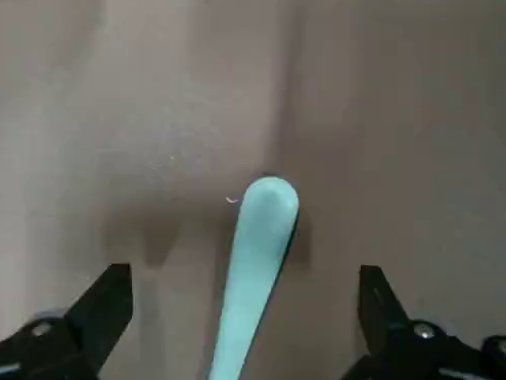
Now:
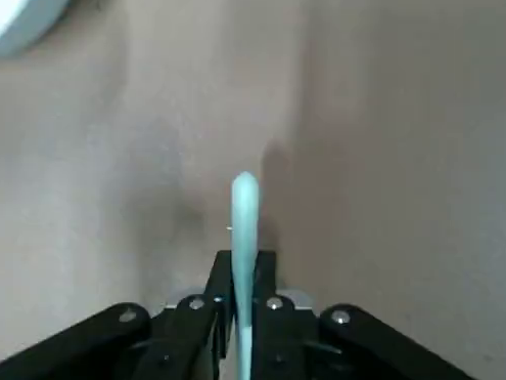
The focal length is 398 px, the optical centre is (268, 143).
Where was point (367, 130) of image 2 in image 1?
[380, 90]
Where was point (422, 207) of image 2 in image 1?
[438, 179]
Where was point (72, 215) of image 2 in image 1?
[41, 179]
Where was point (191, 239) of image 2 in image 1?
[177, 209]
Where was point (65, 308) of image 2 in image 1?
[32, 285]
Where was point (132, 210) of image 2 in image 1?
[110, 175]
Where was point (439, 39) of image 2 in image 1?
out of view
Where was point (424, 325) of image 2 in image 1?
[435, 311]
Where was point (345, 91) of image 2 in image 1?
[356, 45]
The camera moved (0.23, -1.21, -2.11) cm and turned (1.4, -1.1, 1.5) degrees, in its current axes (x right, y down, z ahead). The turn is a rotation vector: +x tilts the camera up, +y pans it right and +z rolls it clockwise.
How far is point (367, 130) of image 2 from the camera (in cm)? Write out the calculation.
Match in image 1: (380, 90)
Lens distortion: small
With the camera's turn undone = (380, 90) rotated by (-1.4, 1.1, -1.5) degrees = (387, 97)
Shift in y = 97 - 130 = -33 px
Pixels from centre = 97 - 143 = -46 px
Depth = (focal length · move down - pixels from centre · move ahead) / shift = (398 · (-1.21) - (-46) · (-2.11)) / (-33) = (-481.58 - 97.06) / (-33) = -578.64 / (-33) = 17.5 cm
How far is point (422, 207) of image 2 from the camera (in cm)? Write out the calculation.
Match in image 1: (438, 179)
Lens distortion: small
With the camera's turn undone = (438, 179) rotated by (-1.4, 1.1, -1.5) degrees = (449, 185)
Shift in x = 449 - 422 = 27 px
Pixels from centre = 449 - 268 = 181 px
Depth = (focal length · move right - pixels from centre · move ahead) / shift = (398 · 0.23 - 181 · (-2.11)) / 27 = (91.54 - (-381.91)) / 27 = 473.45 / 27 = 17.5 cm
